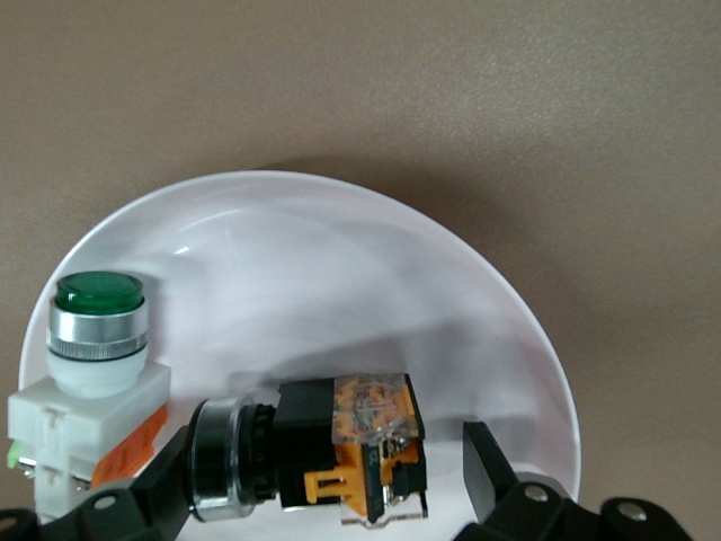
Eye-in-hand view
Q: How far does the camera sit from the point at 25,266?
A. 159 millimeters
B. 78 millimeters
A: A. 159 millimeters
Q: Kindly provide the distance between the orange switch at pixel 328,444 and the white-and-green component at pixel 96,372.
A. 74 millimeters
B. 42 millimeters
C. 23 millimeters
D. 13 millimeters
A: A. 74 millimeters
Q: Of the point at 144,334 and the orange switch at pixel 328,444, is the latter farther from the camera?
A. Yes
B. No
A: B. No
Q: Which lies at the greater depth: the white-and-green component at pixel 96,372 or the point at 160,369?
A. the white-and-green component at pixel 96,372
B. the point at 160,369
A: B. the point at 160,369
Q: Checking: how far is the point at 620,468 from my camera right now?
A. 147 millimeters
B. 88 millimeters
A: A. 147 millimeters
Q: Guess how far the point at 310,240 is from the lens.
A. 137 millimeters
B. 67 millimeters
A: A. 137 millimeters
Q: Is the point at 54,498 less than 300 millimeters from the camera?
A. Yes
B. No
A: A. Yes
Q: how far the point at 144,334 from the point at 310,240
A. 63 millimeters
B. 14 millimeters
C. 38 millimeters
D. 23 millimeters
A: A. 63 millimeters
